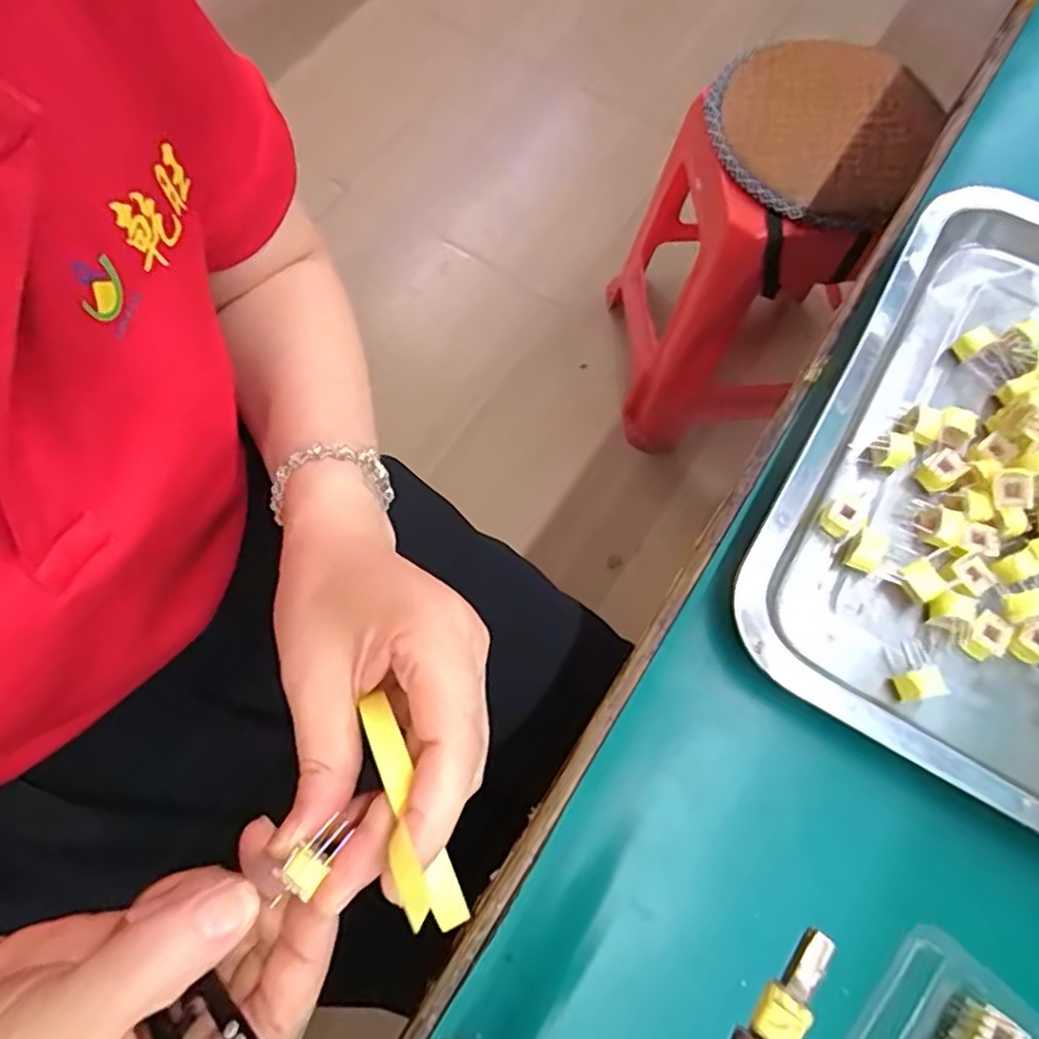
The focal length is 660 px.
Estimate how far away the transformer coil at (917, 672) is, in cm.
26.8
